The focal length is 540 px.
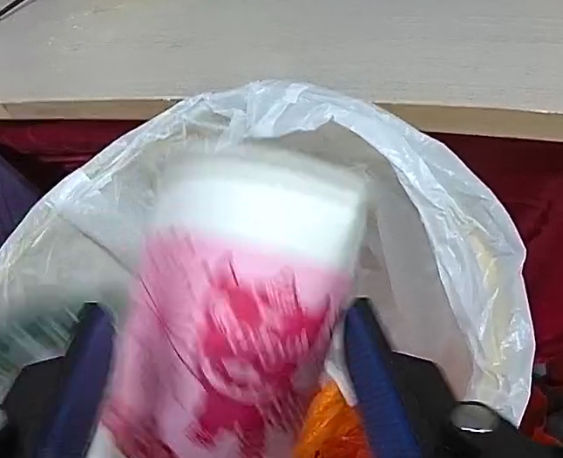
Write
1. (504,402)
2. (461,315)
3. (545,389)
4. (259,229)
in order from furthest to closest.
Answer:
(545,389) > (461,315) > (504,402) > (259,229)

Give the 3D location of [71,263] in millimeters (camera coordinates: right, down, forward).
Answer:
(-118, 21, 290)

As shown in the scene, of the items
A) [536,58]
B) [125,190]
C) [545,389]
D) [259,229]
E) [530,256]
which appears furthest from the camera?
[545,389]

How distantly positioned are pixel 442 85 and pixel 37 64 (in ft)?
1.06

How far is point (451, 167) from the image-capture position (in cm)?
20.4

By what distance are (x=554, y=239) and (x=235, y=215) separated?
0.37 metres

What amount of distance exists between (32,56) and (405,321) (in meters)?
0.37

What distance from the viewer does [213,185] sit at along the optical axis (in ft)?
0.33

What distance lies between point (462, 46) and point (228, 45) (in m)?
0.14

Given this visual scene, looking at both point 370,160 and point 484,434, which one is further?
point 370,160

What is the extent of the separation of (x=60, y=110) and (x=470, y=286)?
0.29 m

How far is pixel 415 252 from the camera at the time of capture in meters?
0.23

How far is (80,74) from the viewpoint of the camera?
1.171ft

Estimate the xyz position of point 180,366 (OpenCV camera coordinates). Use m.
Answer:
(-0.019, 0.026, 0.099)

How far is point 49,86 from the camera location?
360 mm

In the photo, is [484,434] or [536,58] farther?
[536,58]

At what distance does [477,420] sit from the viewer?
0.08 metres

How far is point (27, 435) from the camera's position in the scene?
0.07 metres

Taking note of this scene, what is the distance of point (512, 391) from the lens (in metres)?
0.15

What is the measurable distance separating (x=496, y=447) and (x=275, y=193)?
0.193 feet

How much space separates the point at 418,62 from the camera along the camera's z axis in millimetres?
261

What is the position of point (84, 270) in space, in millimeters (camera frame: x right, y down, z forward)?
(-112, 25, 297)

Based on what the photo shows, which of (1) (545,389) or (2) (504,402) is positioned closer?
(2) (504,402)
